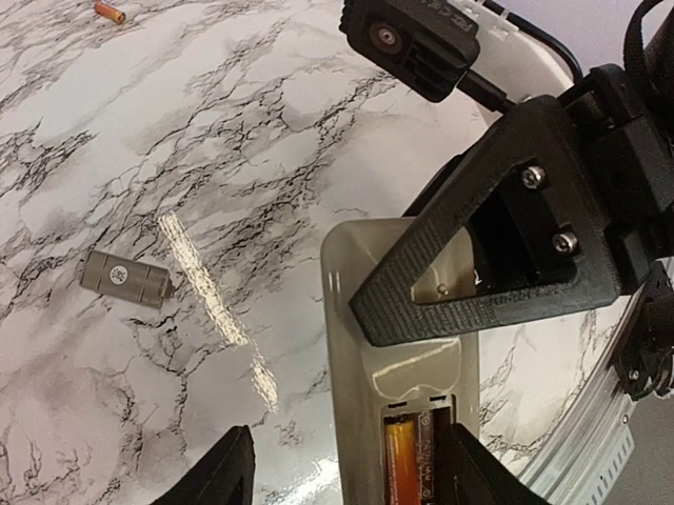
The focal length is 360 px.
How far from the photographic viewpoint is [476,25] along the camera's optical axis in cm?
10.4

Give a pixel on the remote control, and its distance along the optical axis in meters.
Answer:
(373,377), 0.098 meters

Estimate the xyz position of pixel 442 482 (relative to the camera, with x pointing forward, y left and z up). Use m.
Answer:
(0.089, -0.030, -0.066)

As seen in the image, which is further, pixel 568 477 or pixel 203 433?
pixel 568 477

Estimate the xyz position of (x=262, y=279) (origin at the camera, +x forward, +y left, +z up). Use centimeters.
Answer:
(20.6, 4.8, -1.1)

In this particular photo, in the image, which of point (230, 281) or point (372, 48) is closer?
point (372, 48)

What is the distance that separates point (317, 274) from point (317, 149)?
0.295 ft

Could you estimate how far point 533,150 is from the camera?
0.086 metres

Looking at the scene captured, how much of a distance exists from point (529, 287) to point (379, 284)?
0.139 feet

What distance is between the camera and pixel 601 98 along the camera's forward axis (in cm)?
7.9

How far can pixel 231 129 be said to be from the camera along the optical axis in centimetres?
22.8

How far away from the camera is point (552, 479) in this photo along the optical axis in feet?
0.734

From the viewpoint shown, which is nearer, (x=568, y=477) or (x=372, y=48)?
(x=372, y=48)

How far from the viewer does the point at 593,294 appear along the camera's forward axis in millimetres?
85

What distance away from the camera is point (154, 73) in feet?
0.731

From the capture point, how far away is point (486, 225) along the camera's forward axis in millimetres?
121

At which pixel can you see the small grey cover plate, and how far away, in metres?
(126, 278), 0.181 metres

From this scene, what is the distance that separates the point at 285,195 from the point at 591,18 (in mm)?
510

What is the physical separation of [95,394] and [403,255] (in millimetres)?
187
